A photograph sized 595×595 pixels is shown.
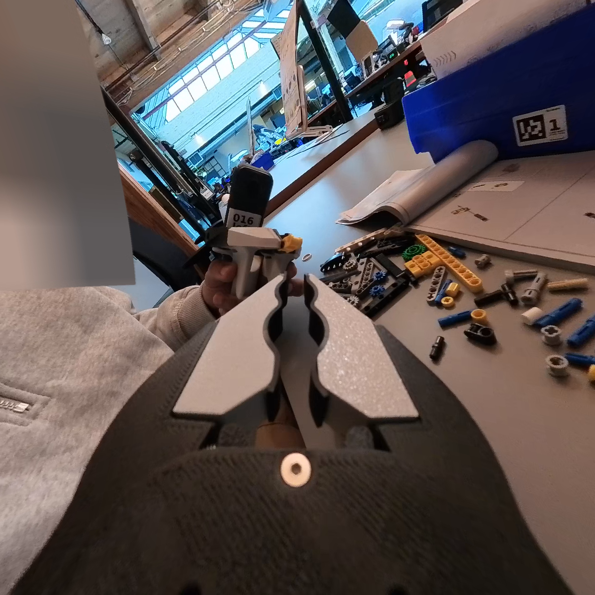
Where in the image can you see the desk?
[482, 418]

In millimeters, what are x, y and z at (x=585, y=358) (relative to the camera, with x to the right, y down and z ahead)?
(132, 28, 115)

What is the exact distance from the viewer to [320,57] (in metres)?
1.385

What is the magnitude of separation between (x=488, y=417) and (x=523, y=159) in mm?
264

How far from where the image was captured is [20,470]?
0.468ft

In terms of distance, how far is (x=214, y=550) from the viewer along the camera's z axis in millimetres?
40

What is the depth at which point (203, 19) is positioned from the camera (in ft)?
15.422

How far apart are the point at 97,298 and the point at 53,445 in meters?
0.144

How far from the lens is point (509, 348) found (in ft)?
0.460

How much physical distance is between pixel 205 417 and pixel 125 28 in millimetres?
6459

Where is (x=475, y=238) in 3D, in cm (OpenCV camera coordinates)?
(14.6, -4.8, 20.4)

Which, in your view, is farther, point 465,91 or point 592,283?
point 465,91

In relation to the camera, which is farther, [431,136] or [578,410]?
[431,136]

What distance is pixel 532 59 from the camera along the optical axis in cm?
19.5

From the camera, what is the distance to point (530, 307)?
0.491 feet

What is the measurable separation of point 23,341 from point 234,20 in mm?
7194

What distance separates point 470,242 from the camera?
8.08 inches

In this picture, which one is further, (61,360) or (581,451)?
(61,360)
